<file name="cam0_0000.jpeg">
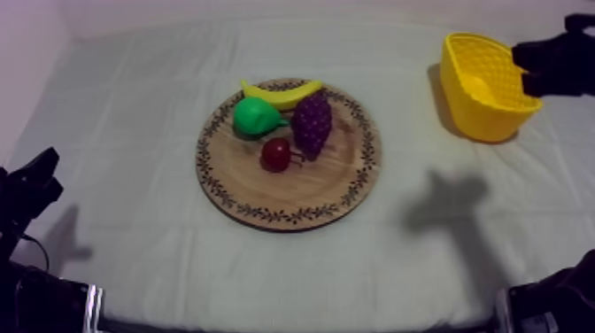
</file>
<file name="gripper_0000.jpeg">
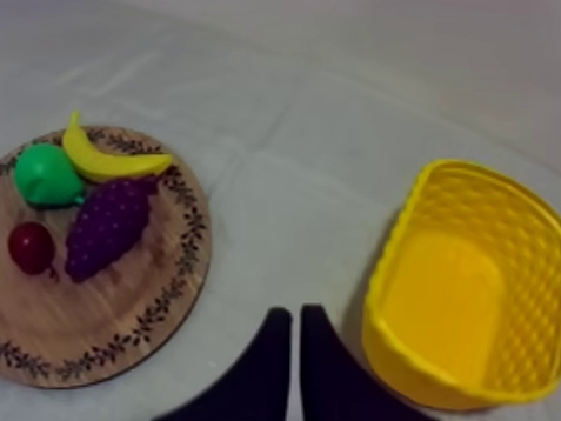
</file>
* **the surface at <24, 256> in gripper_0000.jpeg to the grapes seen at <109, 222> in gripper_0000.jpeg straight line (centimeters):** 9.5
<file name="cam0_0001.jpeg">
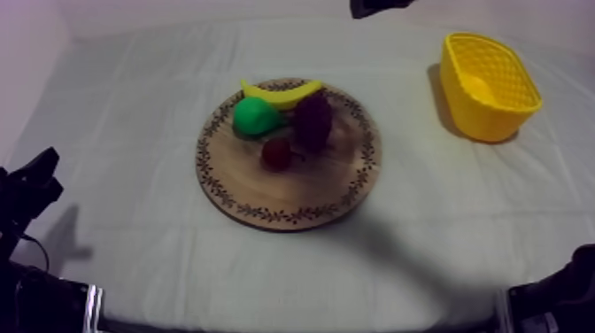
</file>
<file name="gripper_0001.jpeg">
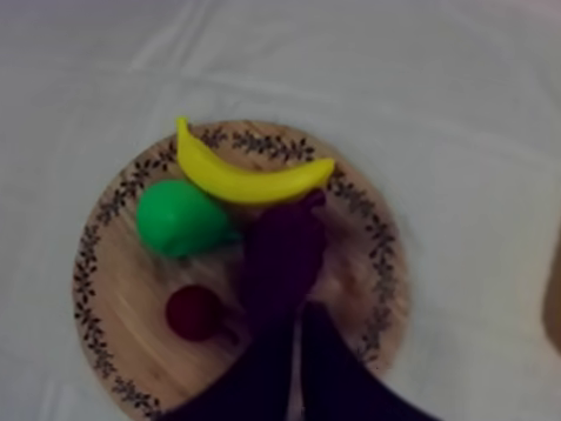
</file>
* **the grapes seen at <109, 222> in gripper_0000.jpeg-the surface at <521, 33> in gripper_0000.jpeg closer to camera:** grapes seen at <109, 222> in gripper_0000.jpeg
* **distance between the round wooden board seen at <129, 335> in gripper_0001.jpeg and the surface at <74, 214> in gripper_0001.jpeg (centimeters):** 13.4
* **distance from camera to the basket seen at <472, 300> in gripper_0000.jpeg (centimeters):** 44.2
